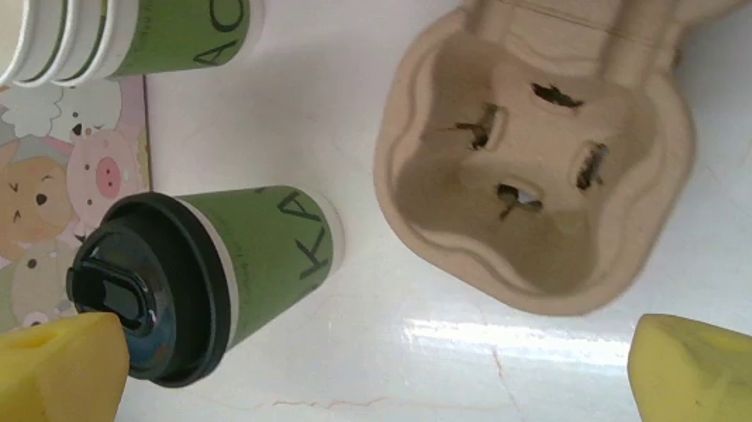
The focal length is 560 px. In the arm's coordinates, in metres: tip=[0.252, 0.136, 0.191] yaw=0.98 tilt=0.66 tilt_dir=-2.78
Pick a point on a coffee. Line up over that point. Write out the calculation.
Coffee: at (204, 279)
Where the gripper would land: (582, 195)
Gap right in the picture: about -0.128 m
Gap up in the picture: about -0.035 m
Picture right, in the arm's axes = (cos(yaw), sin(yaw)) = (cos(0.98), sin(0.98)) = (0.557, 0.830)
Picture up, in the arm's axes = (-sin(yaw), cos(yaw)) = (-0.830, 0.557)
Move = gap right * picture right + gap up * picture up = -0.128 * (0.557, 0.830) + (-0.035) * (-0.830, 0.557) = (-0.042, -0.126) m
New position = tip + move = (0.252, 0.136) + (-0.042, -0.126) = (0.210, 0.010) m
Distance to move = sqrt((-0.042)^2 + (-0.126)^2) = 0.133 m
Lined up before moving (within 0.02 m)? 0.133 >= 0.02, so no
